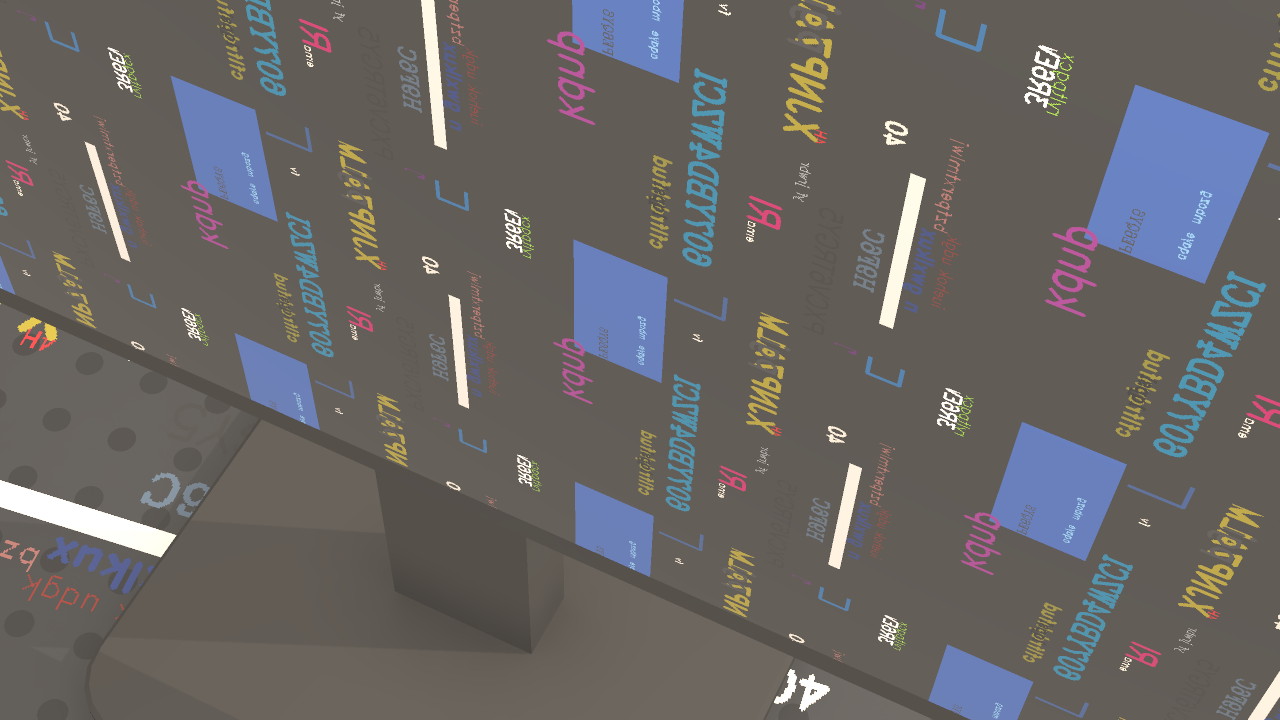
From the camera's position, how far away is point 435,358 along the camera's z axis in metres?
0.560

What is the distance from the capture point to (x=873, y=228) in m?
0.429

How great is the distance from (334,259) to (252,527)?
0.731 feet

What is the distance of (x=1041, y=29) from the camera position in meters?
0.364

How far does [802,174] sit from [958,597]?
15.3 centimetres

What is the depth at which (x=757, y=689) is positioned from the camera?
708mm

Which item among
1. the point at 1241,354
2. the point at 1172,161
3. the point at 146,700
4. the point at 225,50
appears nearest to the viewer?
the point at 1172,161

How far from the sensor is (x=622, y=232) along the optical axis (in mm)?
473

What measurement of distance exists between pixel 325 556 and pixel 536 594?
0.092 m

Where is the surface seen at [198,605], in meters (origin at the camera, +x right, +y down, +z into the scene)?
(-0.156, 0.087, 0.721)

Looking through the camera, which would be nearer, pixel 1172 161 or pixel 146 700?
pixel 1172 161

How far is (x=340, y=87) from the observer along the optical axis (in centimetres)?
48.0

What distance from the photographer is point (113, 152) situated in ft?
1.815

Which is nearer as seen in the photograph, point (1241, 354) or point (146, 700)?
point (1241, 354)

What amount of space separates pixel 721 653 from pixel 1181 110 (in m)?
0.387

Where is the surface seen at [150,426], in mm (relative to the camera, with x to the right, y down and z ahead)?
(-186, 25, 774)

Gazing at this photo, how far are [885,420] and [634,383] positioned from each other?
0.072m

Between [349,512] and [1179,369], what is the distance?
1.293ft

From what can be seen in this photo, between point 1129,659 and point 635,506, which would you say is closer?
point 1129,659

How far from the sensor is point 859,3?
14.97 inches

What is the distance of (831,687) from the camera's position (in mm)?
720

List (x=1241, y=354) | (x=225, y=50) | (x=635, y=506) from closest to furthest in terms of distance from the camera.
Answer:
(x=1241, y=354)
(x=225, y=50)
(x=635, y=506)

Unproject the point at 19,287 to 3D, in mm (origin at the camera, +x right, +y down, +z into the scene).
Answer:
(-197, -23, 648)
